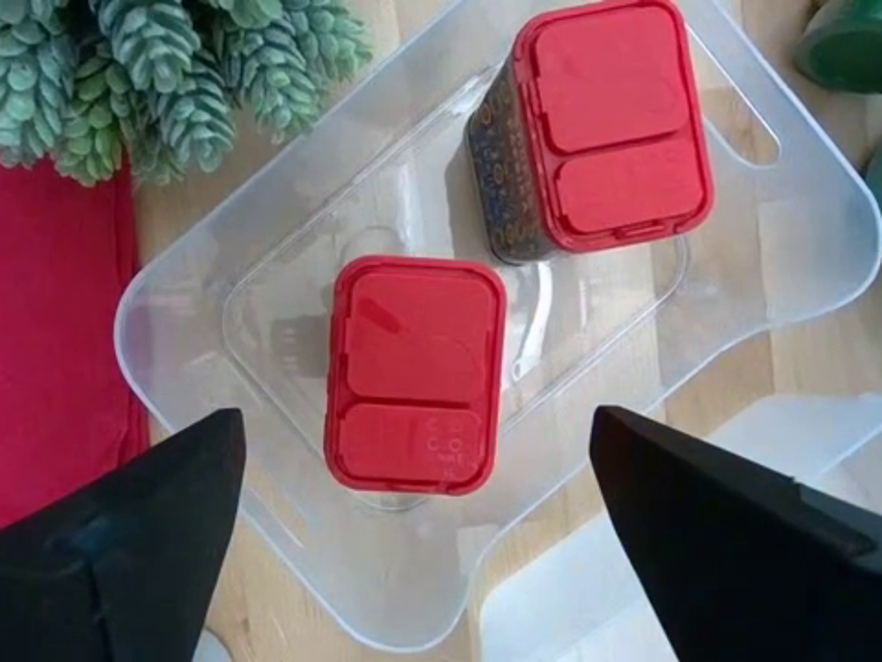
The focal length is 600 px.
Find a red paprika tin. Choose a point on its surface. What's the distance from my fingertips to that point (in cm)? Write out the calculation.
Where the fingertips would meet: at (422, 429), depth ~ 10.9 cm
Red paprika tin: at (416, 337), depth ~ 16.5 cm
Forward = object depth - fingertip depth = 16.5 - 10.9 = 5.6 cm
Right of the fingertips ~ 0.4 cm
Down from the fingertips ~ -1.6 cm
Distance = sqrt(forward**2 + right**2 + down**2) = sqrt(5.6**2 + 0.4**2 + (-1.6)**2) = 5.8 cm
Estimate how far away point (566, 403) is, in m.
0.257
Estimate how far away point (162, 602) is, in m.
0.072
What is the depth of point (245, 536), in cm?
25.7
